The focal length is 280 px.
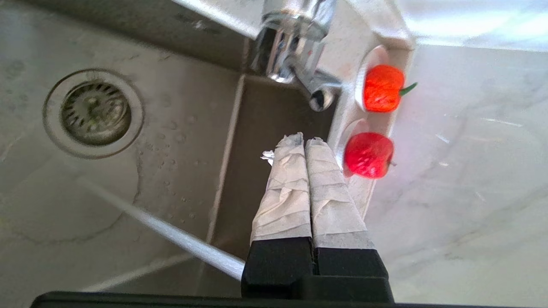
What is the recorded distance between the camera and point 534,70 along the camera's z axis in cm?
40.8

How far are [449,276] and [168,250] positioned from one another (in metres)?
0.51

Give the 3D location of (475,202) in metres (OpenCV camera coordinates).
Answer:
(0.327, 0.075, 0.450)

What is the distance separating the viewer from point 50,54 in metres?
0.33

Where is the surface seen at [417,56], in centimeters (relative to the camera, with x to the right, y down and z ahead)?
(25.5, -17.9, 49.7)

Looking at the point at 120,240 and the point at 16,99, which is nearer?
the point at 16,99

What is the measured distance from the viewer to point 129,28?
1.117 ft

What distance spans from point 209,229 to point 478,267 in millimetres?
503

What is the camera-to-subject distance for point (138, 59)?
1.327 feet

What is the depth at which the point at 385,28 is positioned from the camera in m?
0.45

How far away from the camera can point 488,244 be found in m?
0.44

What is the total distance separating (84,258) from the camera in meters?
0.41

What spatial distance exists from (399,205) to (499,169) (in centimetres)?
16.3

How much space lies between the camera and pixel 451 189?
468 millimetres

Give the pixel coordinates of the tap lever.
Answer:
(319,96)

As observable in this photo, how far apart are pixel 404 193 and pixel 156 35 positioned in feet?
1.56

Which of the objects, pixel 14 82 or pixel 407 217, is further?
pixel 407 217
